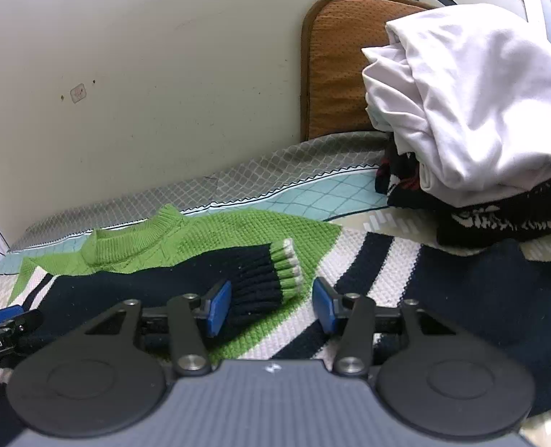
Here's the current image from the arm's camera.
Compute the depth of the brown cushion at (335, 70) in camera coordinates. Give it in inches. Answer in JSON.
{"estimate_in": 10.7}
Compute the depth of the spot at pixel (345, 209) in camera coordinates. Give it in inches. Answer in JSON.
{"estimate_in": 8.7}
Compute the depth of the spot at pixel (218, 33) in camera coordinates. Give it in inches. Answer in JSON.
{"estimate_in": 9.8}
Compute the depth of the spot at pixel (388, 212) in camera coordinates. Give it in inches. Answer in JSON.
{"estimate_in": 8.0}
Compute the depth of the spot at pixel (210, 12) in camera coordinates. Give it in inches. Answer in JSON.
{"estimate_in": 9.2}
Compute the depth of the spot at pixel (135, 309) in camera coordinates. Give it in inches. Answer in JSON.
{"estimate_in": 3.2}
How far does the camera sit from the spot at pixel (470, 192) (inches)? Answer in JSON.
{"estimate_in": 5.7}
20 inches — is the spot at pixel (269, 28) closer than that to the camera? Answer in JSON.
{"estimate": true}
